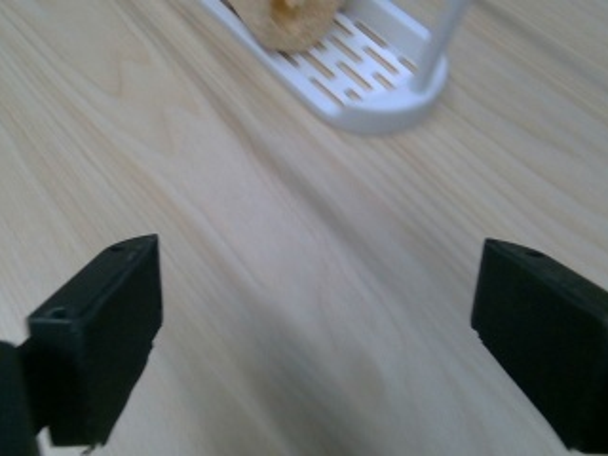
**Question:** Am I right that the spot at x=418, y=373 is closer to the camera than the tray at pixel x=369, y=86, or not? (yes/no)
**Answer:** yes

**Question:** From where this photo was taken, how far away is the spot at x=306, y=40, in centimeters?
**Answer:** Maybe 19.7 centimeters.

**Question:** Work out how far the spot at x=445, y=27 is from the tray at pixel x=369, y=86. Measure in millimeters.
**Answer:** About 50 millimeters, straight-line.

